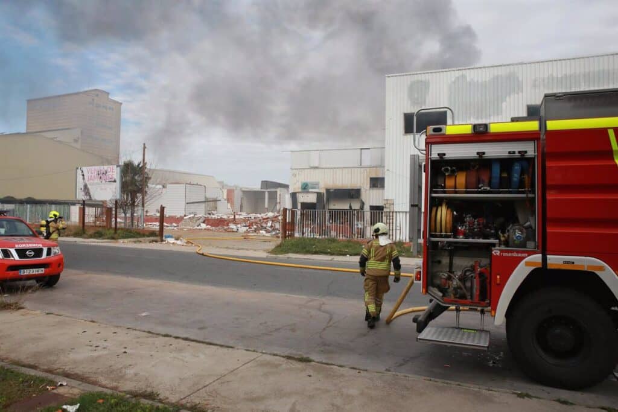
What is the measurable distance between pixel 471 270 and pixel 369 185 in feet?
83.1

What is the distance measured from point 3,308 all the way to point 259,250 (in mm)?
12460

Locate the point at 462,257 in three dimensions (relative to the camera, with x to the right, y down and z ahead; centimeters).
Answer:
(168, 57, 505)

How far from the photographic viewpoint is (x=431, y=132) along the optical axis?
500 centimetres

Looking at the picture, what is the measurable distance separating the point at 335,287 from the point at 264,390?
609 centimetres

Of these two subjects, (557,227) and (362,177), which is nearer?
(557,227)

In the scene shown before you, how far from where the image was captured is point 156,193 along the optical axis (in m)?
52.3

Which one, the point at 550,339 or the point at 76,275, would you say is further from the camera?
the point at 76,275

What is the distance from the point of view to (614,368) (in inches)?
165

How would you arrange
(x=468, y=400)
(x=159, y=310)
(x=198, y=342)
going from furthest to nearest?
(x=159, y=310), (x=198, y=342), (x=468, y=400)

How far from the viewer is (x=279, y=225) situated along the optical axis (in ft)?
103

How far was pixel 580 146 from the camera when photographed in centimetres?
430

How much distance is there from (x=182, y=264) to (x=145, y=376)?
379 inches

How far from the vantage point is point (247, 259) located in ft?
51.7

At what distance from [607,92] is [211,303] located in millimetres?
6636

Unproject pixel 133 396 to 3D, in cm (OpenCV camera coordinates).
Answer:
(-155, 168, 407)

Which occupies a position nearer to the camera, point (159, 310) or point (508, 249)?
point (508, 249)

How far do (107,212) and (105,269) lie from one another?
16113 millimetres

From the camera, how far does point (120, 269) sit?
12.7 metres

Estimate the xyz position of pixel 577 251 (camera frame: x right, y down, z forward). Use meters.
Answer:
(2.49, 0.42, 4.27)

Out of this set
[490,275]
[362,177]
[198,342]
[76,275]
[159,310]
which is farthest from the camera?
[362,177]

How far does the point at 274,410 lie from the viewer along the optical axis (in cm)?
382

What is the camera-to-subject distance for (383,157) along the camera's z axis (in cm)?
3019
